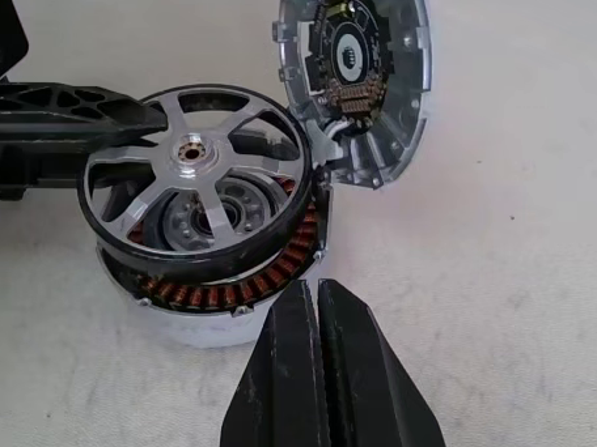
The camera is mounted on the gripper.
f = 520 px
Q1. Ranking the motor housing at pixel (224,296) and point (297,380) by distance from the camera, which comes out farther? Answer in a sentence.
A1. Of the motor housing at pixel (224,296) and point (297,380), the camera is farther from the motor housing at pixel (224,296).

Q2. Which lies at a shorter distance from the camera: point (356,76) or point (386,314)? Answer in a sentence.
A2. Looking at point (356,76) and point (386,314), what sits nearer the lens is point (356,76).

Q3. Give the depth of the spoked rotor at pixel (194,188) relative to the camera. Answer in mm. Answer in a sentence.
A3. From the lens, the spoked rotor at pixel (194,188) is about 160 mm away.

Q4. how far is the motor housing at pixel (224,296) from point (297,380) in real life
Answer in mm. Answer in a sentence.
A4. The motor housing at pixel (224,296) lies at a distance from point (297,380) of about 92 mm.

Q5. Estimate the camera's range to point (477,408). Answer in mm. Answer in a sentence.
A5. The estimated depth of point (477,408) from the camera is 175 mm.

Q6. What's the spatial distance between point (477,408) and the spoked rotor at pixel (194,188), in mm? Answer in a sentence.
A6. From point (477,408) to the spoked rotor at pixel (194,188) it is 118 mm.

